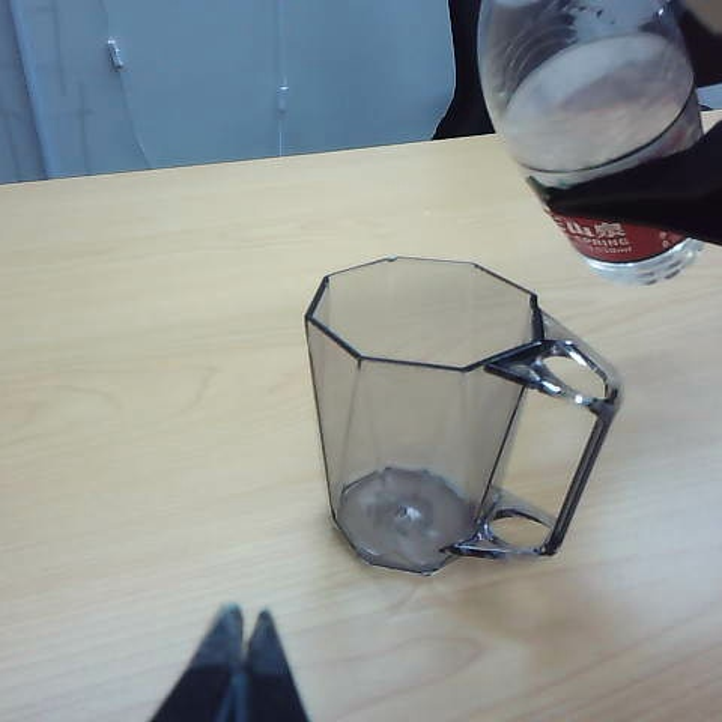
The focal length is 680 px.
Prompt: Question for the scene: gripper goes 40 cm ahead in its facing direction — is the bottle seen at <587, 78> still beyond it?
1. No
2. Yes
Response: 1. No

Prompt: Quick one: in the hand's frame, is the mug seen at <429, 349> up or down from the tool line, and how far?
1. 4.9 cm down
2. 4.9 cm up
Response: 1. 4.9 cm down

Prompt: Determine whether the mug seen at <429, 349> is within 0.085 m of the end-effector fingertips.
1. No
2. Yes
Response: 1. No

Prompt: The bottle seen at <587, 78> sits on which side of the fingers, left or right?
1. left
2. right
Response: 2. right

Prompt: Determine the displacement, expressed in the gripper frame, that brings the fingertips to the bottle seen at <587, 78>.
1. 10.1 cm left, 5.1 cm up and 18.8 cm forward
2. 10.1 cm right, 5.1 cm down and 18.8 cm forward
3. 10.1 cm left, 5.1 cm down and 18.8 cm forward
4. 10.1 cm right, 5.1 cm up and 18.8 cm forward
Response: 4. 10.1 cm right, 5.1 cm up and 18.8 cm forward

